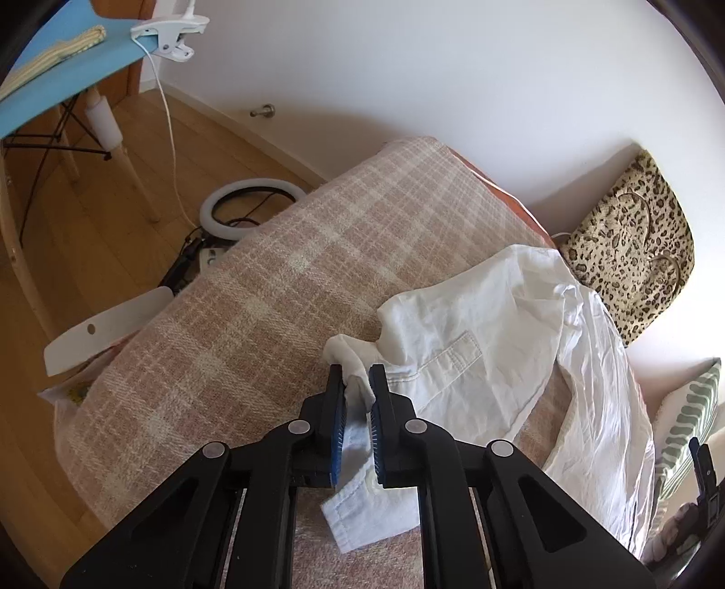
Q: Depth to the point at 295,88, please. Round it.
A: 0.58 m from the camera.
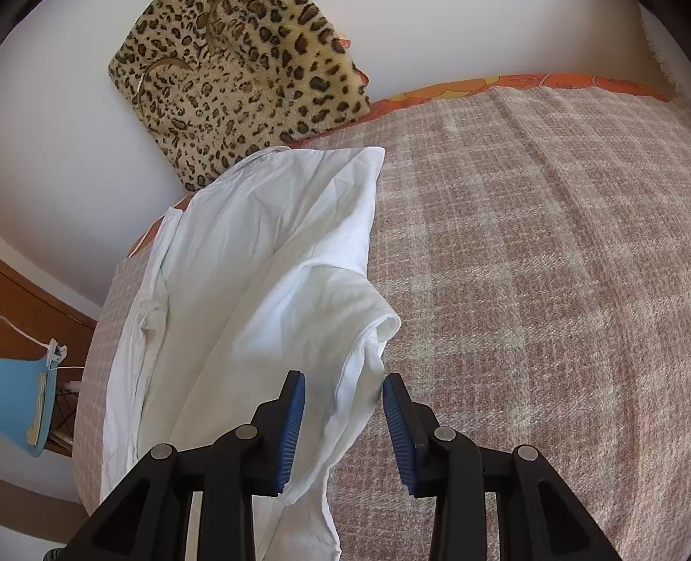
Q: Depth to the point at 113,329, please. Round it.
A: 0.38 m from the camera.
